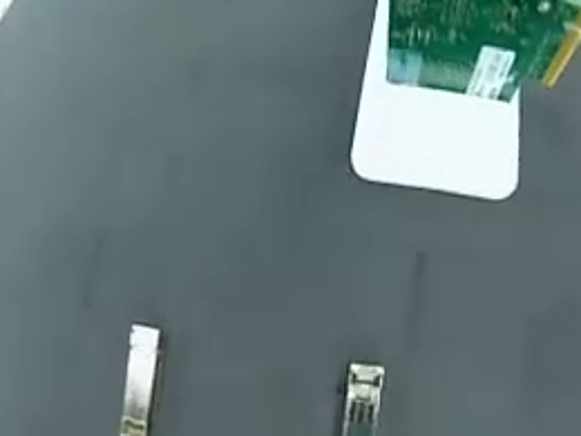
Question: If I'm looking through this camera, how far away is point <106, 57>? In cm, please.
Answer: Somewhere near 28.7 centimeters.

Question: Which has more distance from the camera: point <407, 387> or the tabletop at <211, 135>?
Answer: That's the tabletop at <211, 135>.

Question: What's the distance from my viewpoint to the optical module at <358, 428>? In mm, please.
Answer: Looks like 189 millimeters.

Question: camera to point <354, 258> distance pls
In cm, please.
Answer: Approximately 21.6 centimeters.

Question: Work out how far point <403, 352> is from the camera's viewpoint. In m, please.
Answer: The depth is 0.199 meters.

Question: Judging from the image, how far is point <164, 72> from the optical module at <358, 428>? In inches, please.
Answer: Roughly 8.9 inches.

